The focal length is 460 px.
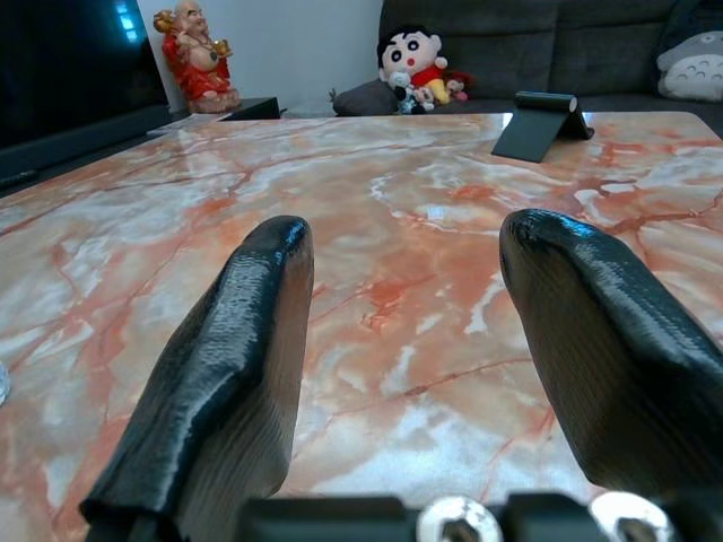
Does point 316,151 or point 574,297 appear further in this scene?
point 316,151

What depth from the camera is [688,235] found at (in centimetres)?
32.9

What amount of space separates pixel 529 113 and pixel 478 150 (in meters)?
0.068

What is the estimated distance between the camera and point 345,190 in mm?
481

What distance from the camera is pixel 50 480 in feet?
0.680

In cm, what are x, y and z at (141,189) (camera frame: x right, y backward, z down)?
(-26.8, -57.3, -9.6)

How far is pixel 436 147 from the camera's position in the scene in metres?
0.578

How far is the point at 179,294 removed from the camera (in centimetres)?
33.5

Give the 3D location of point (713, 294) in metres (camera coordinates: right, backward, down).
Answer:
(0.207, -0.268, 0.016)

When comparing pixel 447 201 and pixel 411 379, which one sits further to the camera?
pixel 447 201

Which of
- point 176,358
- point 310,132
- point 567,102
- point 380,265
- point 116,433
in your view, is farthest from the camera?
point 310,132

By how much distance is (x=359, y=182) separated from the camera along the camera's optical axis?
49.7cm

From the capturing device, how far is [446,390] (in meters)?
0.227

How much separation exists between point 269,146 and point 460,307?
19.23 inches

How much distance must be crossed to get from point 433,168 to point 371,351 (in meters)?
0.306

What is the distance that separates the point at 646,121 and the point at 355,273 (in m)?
0.491

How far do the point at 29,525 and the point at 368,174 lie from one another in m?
0.417

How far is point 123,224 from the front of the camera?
0.476 m

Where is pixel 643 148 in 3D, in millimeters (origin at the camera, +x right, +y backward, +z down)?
(310, -500, -128)

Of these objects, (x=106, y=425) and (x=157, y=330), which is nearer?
(x=106, y=425)

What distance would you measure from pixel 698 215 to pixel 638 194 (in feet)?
0.171

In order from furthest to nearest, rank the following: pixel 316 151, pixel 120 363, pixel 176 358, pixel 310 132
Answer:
pixel 310 132, pixel 316 151, pixel 120 363, pixel 176 358

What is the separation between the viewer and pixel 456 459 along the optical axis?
193 millimetres
